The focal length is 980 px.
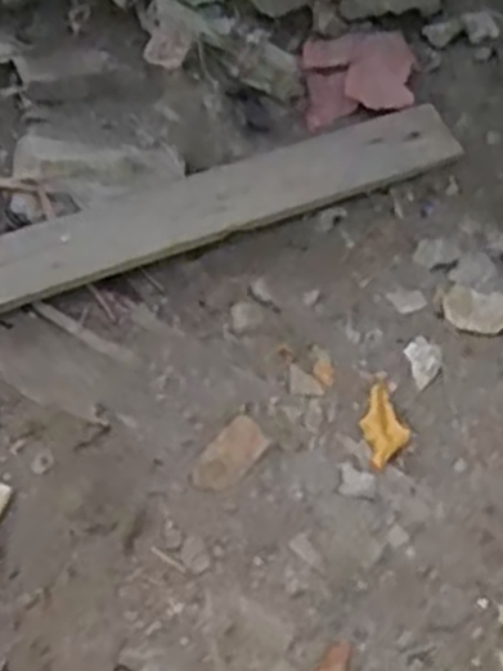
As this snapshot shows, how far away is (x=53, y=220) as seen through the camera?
1050 millimetres

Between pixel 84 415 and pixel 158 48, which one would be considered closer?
pixel 84 415

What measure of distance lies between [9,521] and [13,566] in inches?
1.60

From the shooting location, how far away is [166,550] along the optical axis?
2.818 feet

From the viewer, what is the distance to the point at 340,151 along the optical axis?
1094 mm

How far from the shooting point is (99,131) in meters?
1.127

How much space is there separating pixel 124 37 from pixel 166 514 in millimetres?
609

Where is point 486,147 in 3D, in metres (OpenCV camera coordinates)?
(0.265, -0.213, 1.107)

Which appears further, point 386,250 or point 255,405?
point 386,250

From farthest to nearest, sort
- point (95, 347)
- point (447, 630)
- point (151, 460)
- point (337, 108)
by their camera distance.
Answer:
point (337, 108), point (95, 347), point (151, 460), point (447, 630)

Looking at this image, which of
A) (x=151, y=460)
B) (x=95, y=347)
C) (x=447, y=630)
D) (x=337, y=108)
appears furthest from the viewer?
(x=337, y=108)

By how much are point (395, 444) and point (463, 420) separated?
7.1 centimetres

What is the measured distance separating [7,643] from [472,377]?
48.6 centimetres

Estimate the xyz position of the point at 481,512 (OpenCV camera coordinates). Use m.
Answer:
(0.203, 0.156, 0.878)

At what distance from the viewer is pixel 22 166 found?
1067 millimetres

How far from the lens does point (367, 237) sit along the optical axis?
105.5 cm

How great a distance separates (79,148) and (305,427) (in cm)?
42.5

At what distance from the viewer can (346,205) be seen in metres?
1.072

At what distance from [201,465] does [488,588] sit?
0.269 metres

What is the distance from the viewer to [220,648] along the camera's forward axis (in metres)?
0.815

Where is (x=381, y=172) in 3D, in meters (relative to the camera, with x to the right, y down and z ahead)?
(0.143, -0.180, 1.084)

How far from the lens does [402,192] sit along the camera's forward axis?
1075 millimetres

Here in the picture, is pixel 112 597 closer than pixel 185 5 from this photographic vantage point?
Yes
